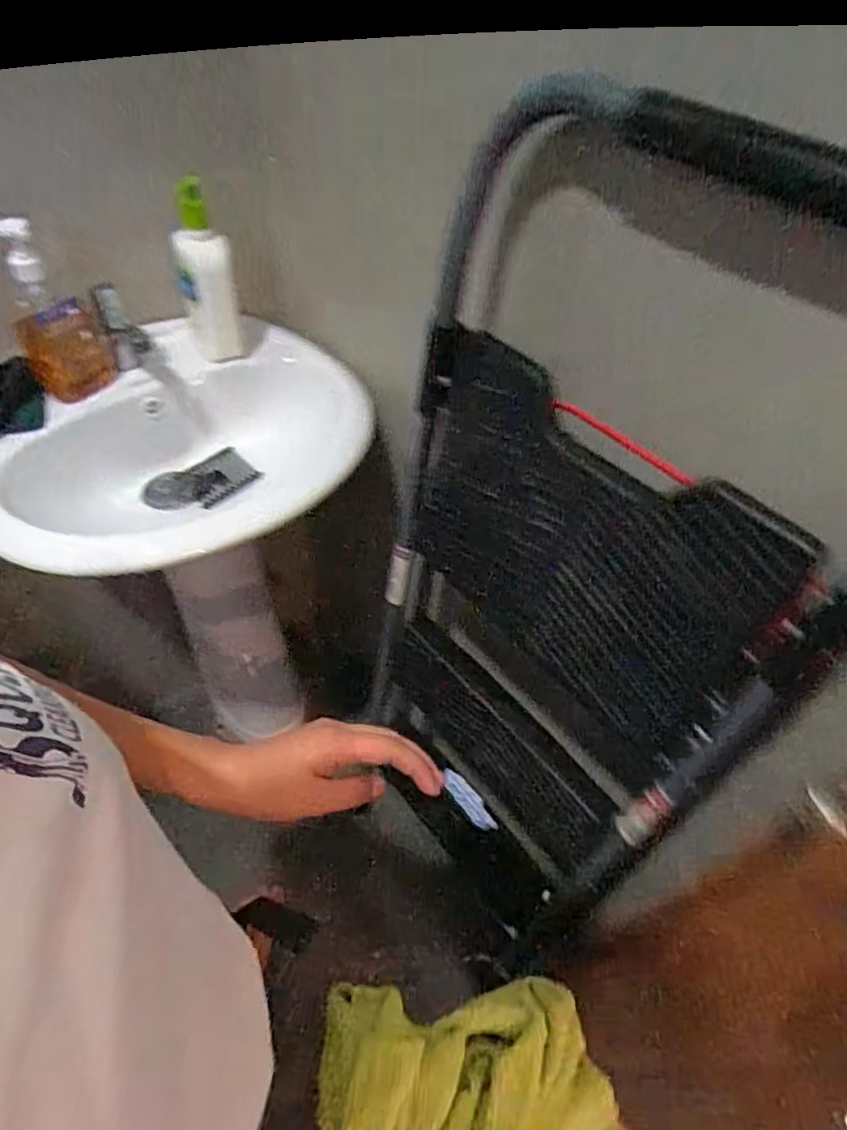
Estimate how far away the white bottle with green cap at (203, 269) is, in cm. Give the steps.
Opposite edges: (189, 174), (219, 363)
True size ≈ 23.6 cm
Size in pixels = √((219 - 189)² + (363 - 174)²) = 191 px
Focal length ≈ 620 px
Depth = focal length · true size / size in pixels = 620 · 23.6 / 191 = 76.6 cm
